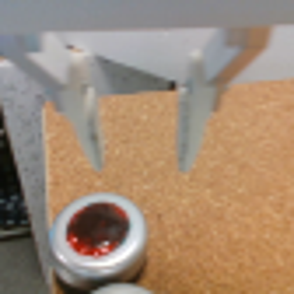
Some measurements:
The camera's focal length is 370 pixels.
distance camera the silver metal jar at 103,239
24.1 centimetres
